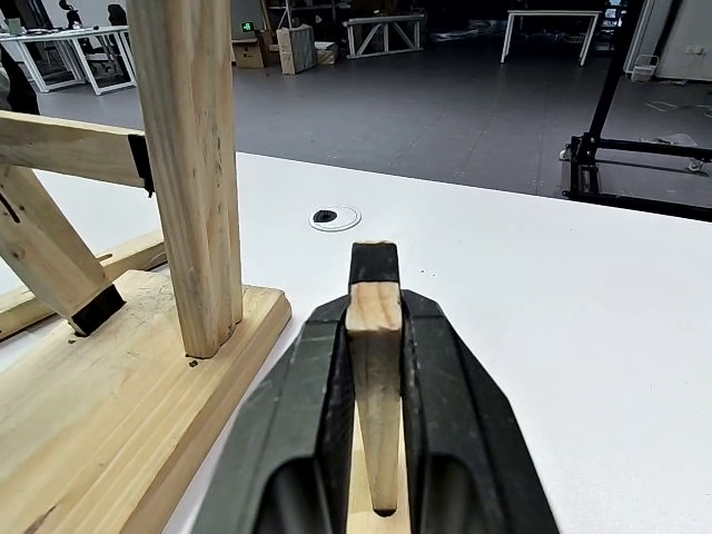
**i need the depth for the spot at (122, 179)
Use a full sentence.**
Relative to the camera, the spot at (122, 179) sits at a depth of 149mm.

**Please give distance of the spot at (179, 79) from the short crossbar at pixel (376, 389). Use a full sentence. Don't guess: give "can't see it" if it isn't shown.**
As the crow flies, the spot at (179, 79) to the short crossbar at pixel (376, 389) is 122mm.

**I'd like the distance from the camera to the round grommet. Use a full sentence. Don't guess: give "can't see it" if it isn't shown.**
The round grommet has a depth from the camera of 338mm.

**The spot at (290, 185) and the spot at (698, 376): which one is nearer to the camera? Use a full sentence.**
Between the spot at (290, 185) and the spot at (698, 376), the lens is nearest to the spot at (698, 376).

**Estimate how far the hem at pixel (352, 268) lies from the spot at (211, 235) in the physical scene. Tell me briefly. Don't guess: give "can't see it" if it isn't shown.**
can't see it

